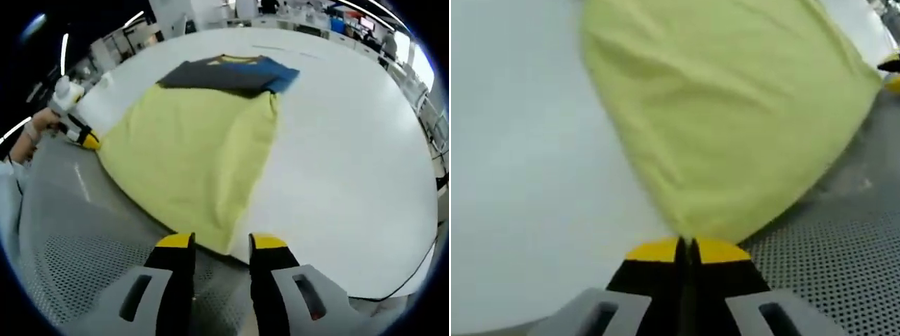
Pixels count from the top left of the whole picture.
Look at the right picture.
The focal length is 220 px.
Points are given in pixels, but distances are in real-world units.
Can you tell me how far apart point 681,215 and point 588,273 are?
0.065 m

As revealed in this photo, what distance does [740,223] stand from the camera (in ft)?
0.440

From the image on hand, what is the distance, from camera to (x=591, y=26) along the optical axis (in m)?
0.125

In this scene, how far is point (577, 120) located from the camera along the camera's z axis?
12.2cm

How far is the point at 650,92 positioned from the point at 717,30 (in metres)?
0.086

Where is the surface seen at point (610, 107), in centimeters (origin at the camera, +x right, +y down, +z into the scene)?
(-4.0, -3.6, 12.6)

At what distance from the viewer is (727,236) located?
0.133 metres

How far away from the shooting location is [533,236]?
0.106 meters

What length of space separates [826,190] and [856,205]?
53mm

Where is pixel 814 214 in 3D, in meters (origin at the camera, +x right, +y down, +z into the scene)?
(0.118, 0.043, 0.160)

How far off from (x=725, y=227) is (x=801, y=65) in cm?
16.9

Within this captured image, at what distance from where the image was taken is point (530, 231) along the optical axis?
4.18 inches

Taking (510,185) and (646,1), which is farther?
(646,1)

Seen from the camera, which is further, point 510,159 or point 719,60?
point 719,60

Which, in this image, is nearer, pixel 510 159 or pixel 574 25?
pixel 510 159

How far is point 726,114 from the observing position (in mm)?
143

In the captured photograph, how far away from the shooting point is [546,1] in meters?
0.127
